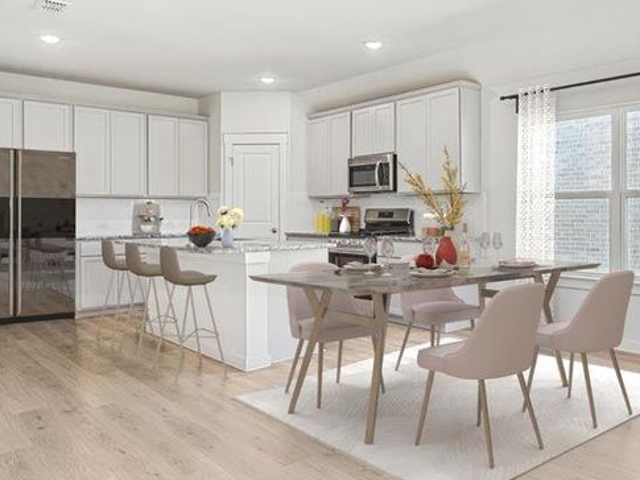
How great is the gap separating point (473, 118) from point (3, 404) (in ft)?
14.1

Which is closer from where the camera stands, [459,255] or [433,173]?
[459,255]

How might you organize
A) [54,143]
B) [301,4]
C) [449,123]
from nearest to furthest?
[301,4] → [449,123] → [54,143]

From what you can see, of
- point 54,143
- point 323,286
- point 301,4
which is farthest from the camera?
point 54,143

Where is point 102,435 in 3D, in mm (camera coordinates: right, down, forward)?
(-1099, 996, 3257)

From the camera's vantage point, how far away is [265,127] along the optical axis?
7.54 m

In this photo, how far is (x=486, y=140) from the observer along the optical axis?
5.54m

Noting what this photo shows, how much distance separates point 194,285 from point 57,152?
2.85m

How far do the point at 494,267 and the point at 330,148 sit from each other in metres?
3.73

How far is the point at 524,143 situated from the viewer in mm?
5093

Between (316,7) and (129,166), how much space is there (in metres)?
3.65

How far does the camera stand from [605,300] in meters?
3.08

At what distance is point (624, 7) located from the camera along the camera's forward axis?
14.4 ft

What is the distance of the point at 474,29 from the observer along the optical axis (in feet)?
16.3

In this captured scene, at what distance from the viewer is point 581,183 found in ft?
16.1

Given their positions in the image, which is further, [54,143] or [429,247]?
[54,143]

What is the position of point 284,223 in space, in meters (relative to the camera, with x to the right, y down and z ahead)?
(-0.42, -0.21, 7.49)

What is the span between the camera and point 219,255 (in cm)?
470

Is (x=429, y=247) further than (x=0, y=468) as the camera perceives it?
Yes

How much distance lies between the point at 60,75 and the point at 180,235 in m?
2.24

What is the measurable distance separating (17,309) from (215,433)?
13.3ft

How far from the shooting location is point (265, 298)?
4.57m

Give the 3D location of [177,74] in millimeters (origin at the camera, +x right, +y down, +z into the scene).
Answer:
(-1552, -1836, 6783)
